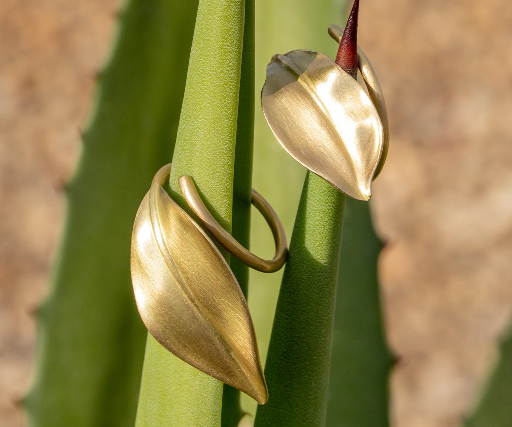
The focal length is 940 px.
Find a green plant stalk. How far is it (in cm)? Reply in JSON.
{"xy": [305, 311], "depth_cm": 17.0}
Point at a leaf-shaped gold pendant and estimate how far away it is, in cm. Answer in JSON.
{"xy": [192, 294], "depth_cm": 14.8}
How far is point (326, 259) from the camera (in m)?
0.168
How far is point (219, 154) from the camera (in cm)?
16.0
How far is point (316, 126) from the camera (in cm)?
14.8
